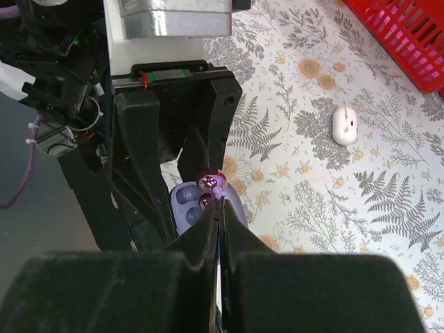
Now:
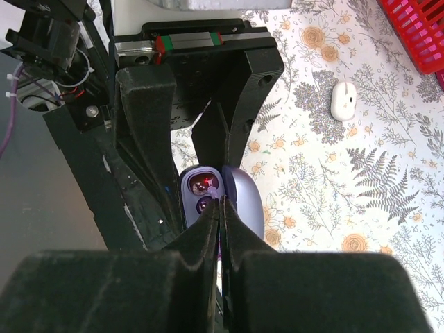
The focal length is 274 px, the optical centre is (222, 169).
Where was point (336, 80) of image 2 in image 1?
[335, 106]
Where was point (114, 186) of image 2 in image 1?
[121, 222]
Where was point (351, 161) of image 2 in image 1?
[360, 186]
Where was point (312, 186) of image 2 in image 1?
[321, 213]
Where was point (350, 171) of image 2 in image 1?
[360, 196]
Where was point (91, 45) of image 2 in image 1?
[103, 92]
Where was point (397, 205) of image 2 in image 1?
[417, 229]
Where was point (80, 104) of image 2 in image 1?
[91, 146]
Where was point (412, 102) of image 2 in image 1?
[418, 121]
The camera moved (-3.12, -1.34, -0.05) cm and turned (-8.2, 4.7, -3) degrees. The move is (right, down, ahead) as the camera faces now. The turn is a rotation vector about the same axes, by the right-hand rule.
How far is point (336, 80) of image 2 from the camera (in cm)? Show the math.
Match in image 1: (335, 106)
Lens distortion: small
Without the rotation = (335, 106) rotated by (8.2, -4.7, 3) degrees = (318, 71)
Disparity in x = 318 − 336 = -18 px
Pixels from centre = 318 − 222 = 96 px
Depth = (focal length × move right − pixels from centre × move ahead) / disparity = (274 × (-3.12) − 96 × (-0.05)) / (-18) = (-854.88 − (-4.8)) / (-18) = -850.08 / (-18) = 47.2 cm
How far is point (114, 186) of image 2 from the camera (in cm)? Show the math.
Match in image 1: (121, 222)
Lens distortion: small
Without the rotation = (121, 222) rotated by (8.2, -4.7, 3) degrees = (95, 177)
Disparity in x = 95 − 114 = -19 px
Pixels from centre = 95 − 222 = -127 px
Depth = (focal length × move right − pixels from centre × move ahead) / disparity = (274 × (-3.12) − (-127) × (-0.05)) / (-19) = (-854.88 − 6.35) / (-19) = -861.23 / (-19) = 45.3 cm
